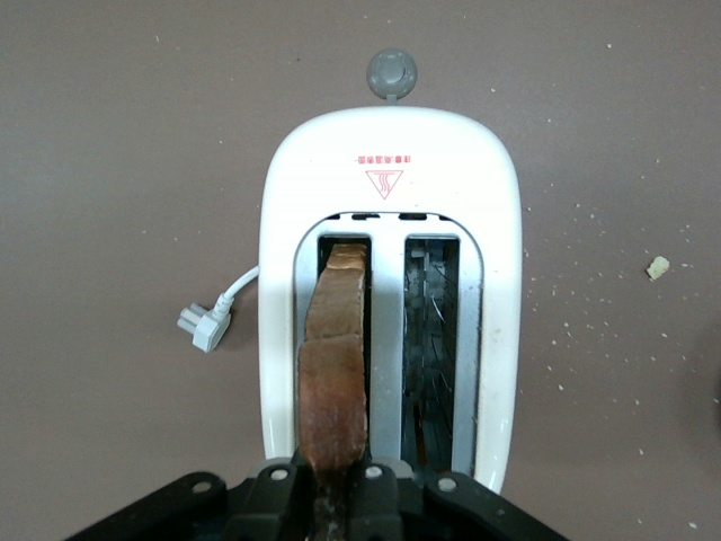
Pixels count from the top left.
For this image, determine the depth of the white toaster at pixel (389, 142).
7.8 inches

How far does the surface at (261, 254) lie from the point of view of this shot?
8.3 inches

The surface at (116, 150) from the white toaster at pixel (389, 142), distance?
11.3 inches

Estimate the distance between the camera and the surface at (531, 24).
13.3 inches

Tell me the distance between the camera and the surface at (116, 150).
14.6 inches

What's the depth of the surface at (83, 396) in this frame?
15.7 inches

